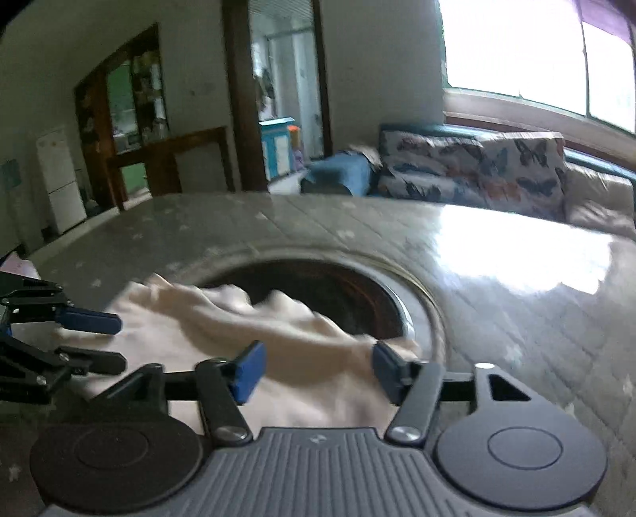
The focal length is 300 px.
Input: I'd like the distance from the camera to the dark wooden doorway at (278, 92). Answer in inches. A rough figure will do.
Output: 146 inches
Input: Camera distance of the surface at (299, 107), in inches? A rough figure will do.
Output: 151 inches
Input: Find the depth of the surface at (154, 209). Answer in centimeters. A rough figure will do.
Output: 61 centimeters
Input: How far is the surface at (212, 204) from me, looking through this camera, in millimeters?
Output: 568 millimeters
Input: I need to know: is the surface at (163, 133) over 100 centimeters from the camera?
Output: yes
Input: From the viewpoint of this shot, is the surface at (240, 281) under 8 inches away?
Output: no
